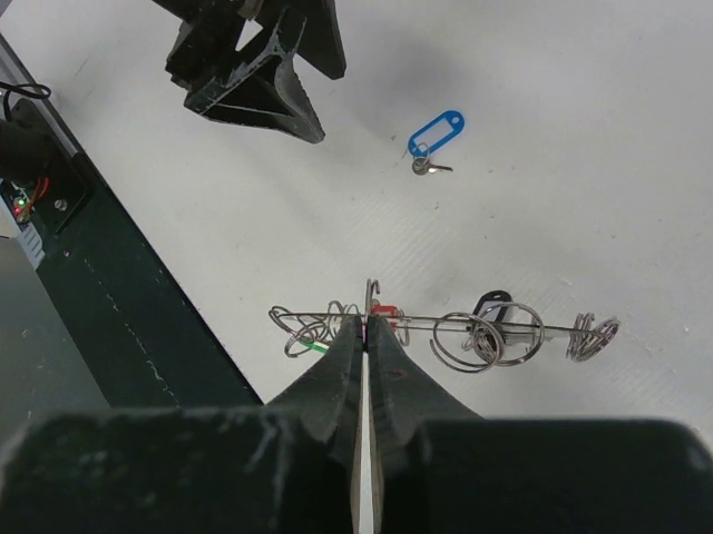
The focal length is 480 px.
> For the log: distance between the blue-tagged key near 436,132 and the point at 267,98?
16.1 centimetres.
